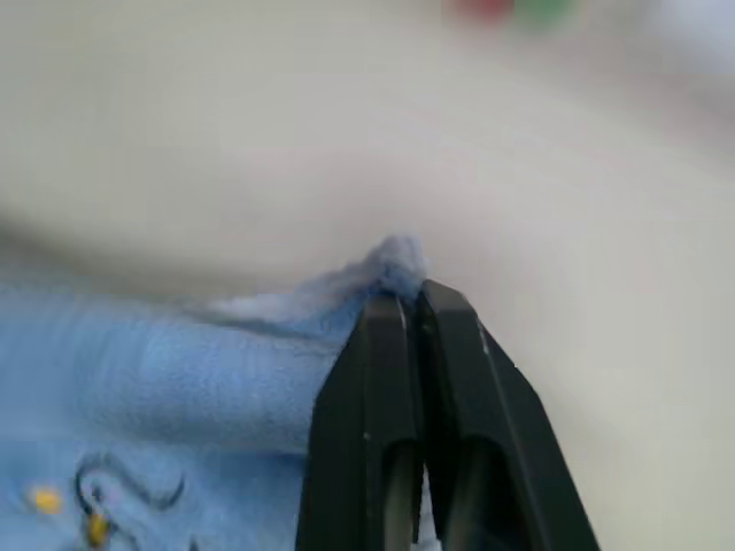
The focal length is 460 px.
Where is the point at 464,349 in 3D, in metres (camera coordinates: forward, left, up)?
(0.069, -0.015, -0.011)

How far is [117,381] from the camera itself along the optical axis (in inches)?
4.22

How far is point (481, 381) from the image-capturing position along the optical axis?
0.064 meters

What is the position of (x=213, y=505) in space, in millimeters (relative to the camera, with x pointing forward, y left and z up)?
(109, 36, -56)

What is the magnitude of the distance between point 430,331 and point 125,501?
9.7 cm

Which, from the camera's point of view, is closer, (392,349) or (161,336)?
(392,349)

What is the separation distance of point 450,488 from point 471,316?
0.027 metres

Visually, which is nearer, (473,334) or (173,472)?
(473,334)

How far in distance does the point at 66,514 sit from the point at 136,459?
0.030 metres

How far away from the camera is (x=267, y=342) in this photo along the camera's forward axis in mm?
106

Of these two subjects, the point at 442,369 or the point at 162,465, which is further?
the point at 162,465

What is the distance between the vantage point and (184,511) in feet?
0.368

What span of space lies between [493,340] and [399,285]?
0.074ft

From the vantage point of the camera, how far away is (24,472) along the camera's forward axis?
122 mm

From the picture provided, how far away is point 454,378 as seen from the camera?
6.4cm

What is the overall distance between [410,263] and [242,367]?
0.146ft

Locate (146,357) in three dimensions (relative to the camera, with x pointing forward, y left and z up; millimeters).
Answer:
(105, 50, -19)

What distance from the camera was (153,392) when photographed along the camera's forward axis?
105 millimetres

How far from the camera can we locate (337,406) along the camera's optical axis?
64 mm

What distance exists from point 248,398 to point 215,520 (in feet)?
0.115

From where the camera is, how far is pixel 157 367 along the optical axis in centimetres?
10.5
